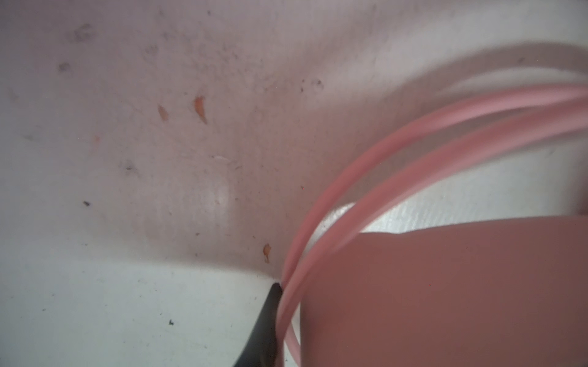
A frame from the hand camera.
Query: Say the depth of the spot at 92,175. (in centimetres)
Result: Approximately 7.6 cm.
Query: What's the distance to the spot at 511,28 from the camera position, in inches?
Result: Looks like 2.6 in.
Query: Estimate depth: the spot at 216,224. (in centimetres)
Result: Depth: 8.8 cm.
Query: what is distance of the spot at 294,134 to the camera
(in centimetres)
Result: That's 7.5 cm.
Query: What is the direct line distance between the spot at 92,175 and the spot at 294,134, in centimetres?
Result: My estimate is 7.6 cm.
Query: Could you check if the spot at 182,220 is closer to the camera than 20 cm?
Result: Yes
